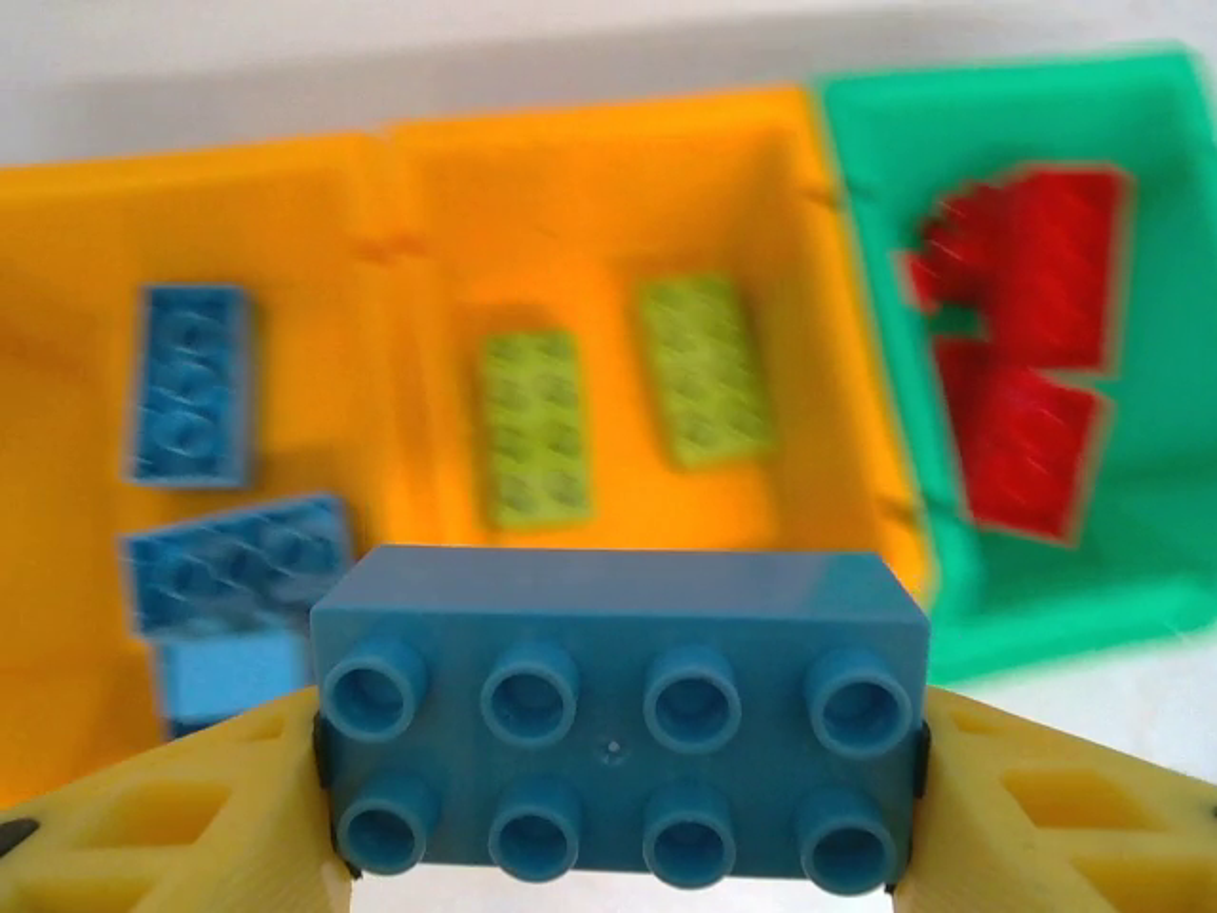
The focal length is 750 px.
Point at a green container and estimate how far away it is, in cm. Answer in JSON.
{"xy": [1141, 533], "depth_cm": 25.5}
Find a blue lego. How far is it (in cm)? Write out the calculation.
Pixel: (618, 733)
Opposite edges: (616, 869), (620, 551)
Apparent span = √((620 - 616)² + (869 - 551)²) = 318 px
True span ≈ 3.4 cm
Distance = focal length · true span / apparent span = 750 · 3.4 / 318 = 8.0 cm
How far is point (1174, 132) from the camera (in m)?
0.22
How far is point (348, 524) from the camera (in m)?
0.24
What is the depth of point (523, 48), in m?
0.29
